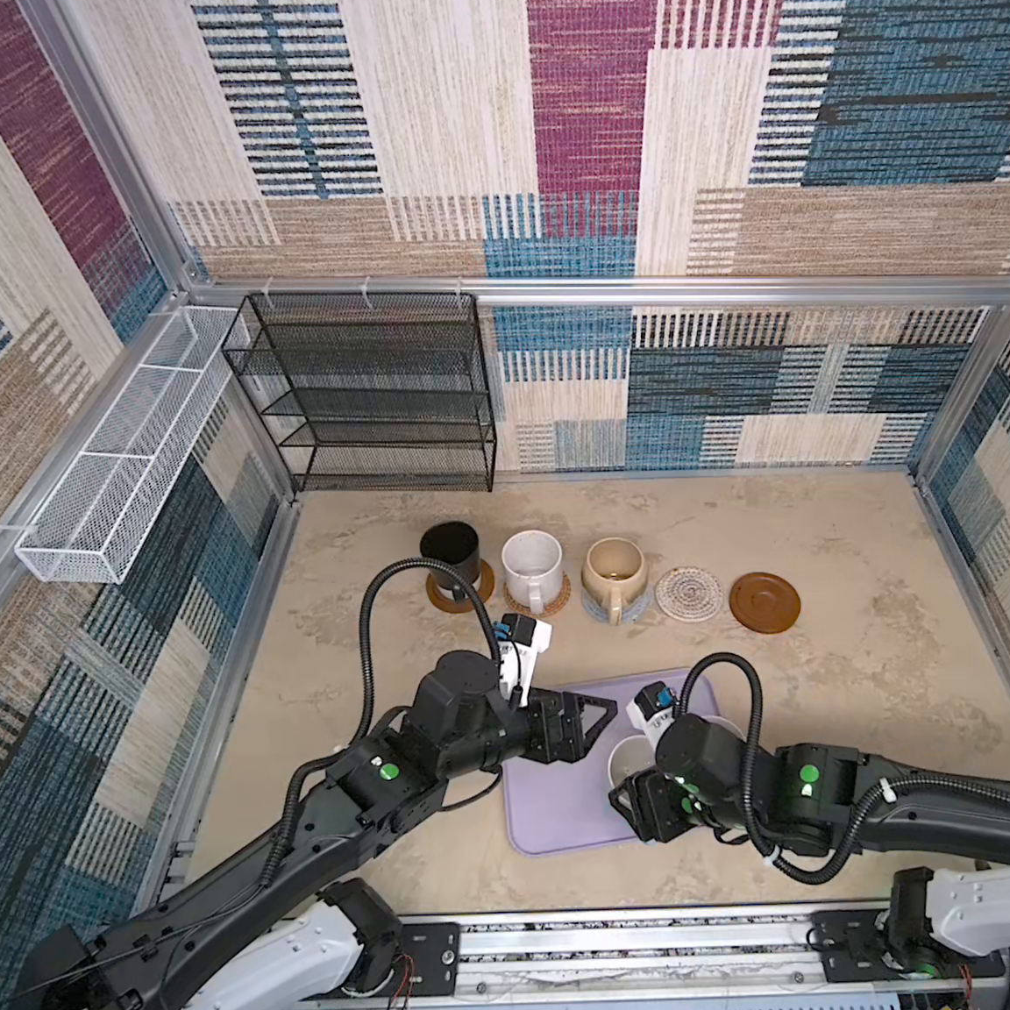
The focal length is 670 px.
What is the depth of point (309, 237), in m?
0.907
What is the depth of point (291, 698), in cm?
95.7
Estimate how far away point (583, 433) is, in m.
1.197
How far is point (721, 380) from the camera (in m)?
1.123
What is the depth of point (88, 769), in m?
0.773
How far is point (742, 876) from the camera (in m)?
0.808
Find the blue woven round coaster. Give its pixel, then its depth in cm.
(631, 612), 103.6 cm
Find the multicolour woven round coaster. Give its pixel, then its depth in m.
(686, 593), 1.055 m
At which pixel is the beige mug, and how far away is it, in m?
(615, 567), 1.036 m
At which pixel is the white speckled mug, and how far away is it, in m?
(531, 561), 1.039 m
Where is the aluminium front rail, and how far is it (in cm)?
(511, 977), 74.1 cm
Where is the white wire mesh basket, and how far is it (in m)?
(89, 523), 0.714 m
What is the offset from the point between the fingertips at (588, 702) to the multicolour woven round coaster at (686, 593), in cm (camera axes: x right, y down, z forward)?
15.8, -9.8, 30.4
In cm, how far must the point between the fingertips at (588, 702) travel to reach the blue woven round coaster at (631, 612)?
30.2
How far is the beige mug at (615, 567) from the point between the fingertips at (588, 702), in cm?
32.1
